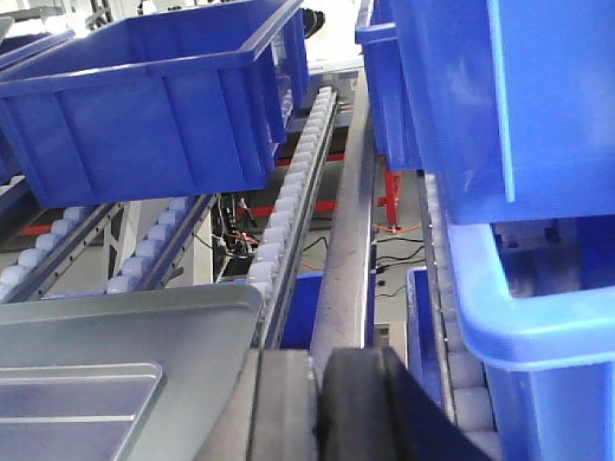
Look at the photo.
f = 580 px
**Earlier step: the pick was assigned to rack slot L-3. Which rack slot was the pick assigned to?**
Slot L-3

**Distance of the silver tray at column 31, row 427 from the lens in centimetres?**
42.1

**In terms of distance from the camera, does the blue bin at column 149, row 99 exceed the grey tray at column 149, row 325?**
Yes

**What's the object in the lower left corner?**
A grey tray

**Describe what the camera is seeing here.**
A rack with roller tracks and metal rails holding blue plastic bins, with a grey tray in front and dark gripper fingers at the bottom edge.

**depth from camera for the steel rail at column 349, row 250
(in centimetres)**
52.7

**distance the grey tray at column 149, row 325 and the blue bin at column 149, row 99
(in centimetres)**
30.8

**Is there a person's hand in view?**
No, there's no hand in view.

